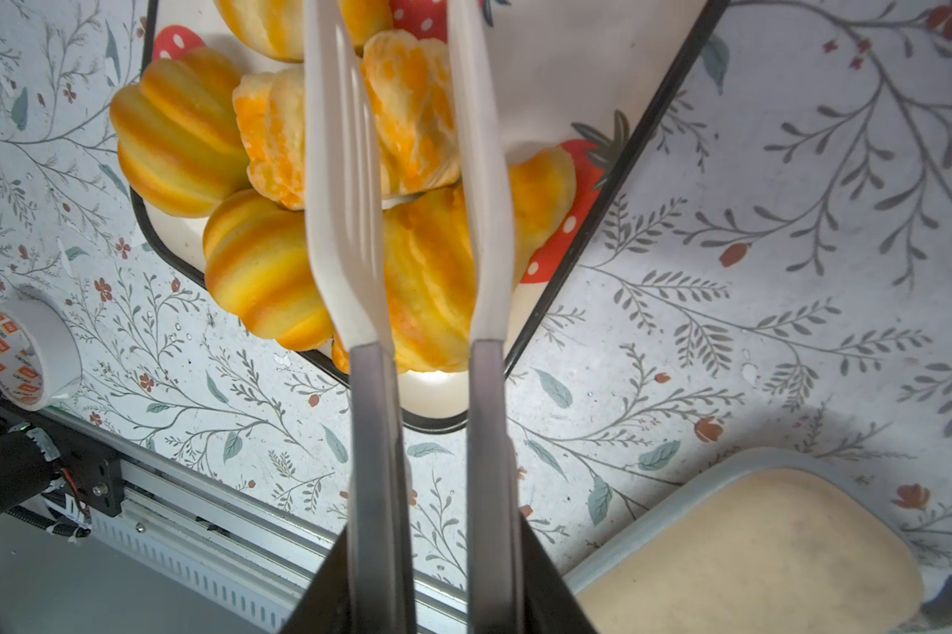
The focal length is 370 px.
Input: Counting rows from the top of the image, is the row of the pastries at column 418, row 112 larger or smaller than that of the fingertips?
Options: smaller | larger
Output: smaller
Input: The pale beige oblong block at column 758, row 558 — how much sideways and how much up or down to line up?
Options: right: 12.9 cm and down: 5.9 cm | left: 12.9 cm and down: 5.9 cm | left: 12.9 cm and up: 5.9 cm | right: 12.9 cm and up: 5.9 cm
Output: right: 12.9 cm and down: 5.9 cm
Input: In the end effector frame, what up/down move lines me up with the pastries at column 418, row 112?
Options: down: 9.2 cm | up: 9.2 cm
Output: up: 9.2 cm
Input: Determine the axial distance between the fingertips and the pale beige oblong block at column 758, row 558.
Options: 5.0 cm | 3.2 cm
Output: 3.2 cm
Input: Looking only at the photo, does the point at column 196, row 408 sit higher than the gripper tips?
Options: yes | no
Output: yes
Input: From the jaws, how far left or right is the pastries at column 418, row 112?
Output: Left: 0.9 cm.
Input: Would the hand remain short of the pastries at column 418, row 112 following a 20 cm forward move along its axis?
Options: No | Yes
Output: No
